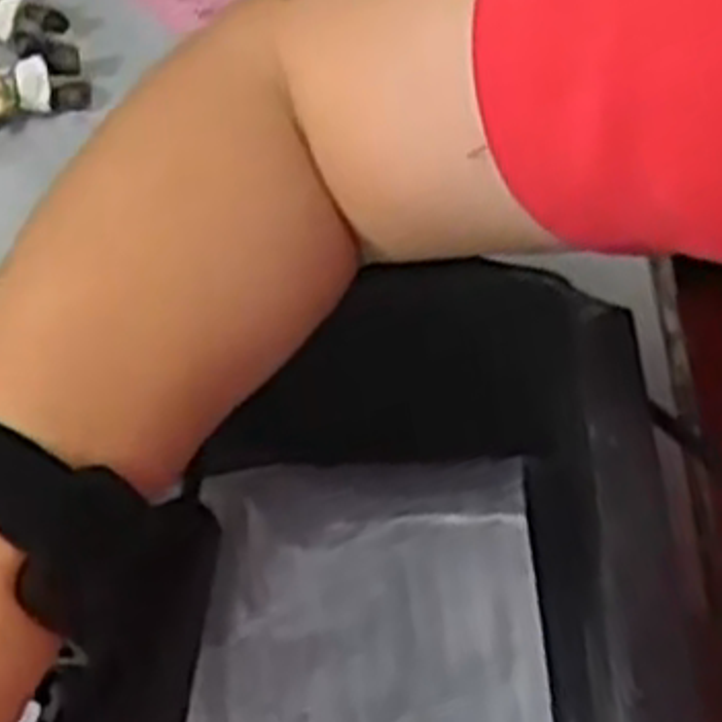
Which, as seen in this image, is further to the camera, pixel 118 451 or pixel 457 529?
pixel 457 529

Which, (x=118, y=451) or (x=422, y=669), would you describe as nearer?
(x=118, y=451)

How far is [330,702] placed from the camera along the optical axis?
15.97 inches

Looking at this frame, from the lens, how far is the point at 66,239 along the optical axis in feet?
1.139

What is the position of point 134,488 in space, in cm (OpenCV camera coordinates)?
(-5.3, 3.0, 34.1)

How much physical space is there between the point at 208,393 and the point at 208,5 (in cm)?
28.3

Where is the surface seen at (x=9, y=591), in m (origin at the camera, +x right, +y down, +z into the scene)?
(-0.075, 0.049, 0.310)

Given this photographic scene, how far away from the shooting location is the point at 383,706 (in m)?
0.404

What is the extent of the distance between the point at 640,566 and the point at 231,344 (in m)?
0.111

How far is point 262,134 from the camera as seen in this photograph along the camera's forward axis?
0.351 meters

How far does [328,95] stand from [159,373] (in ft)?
0.266

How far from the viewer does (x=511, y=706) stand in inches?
15.76

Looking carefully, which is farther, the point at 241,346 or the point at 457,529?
the point at 457,529

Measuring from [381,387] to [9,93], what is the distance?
223 millimetres

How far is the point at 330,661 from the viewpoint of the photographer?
40.5cm

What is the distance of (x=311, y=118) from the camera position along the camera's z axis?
0.358 metres

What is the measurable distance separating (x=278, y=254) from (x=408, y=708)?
0.448ft

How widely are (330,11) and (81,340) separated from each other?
0.348 feet

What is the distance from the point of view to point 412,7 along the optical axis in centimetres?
34.9

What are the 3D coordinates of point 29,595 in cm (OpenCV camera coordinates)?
(-7.2, 5.1, 31.4)

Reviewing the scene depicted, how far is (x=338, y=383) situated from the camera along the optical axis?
0.431 meters
